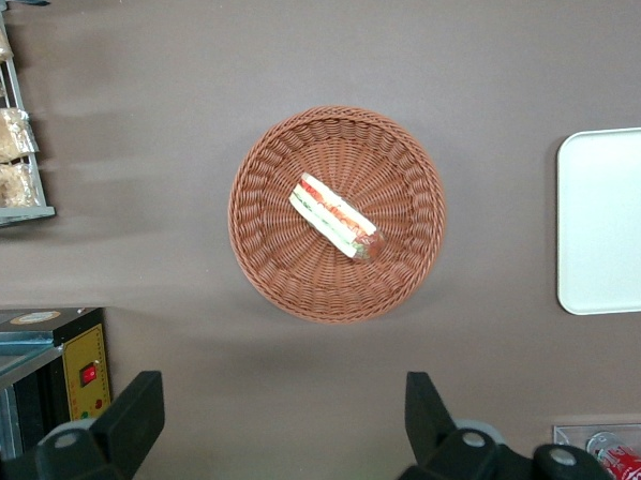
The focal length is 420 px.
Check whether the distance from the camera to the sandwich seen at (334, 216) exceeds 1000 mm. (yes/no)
No

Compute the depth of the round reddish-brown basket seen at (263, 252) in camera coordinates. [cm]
Approximately 60.4 cm

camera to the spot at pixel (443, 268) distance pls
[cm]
Approximately 61.8 cm

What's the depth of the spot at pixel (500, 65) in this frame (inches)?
Approximately 23.0 in

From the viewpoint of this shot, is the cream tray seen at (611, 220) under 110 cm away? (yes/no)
Yes

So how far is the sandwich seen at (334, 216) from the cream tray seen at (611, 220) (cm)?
Approximately 41.2 cm

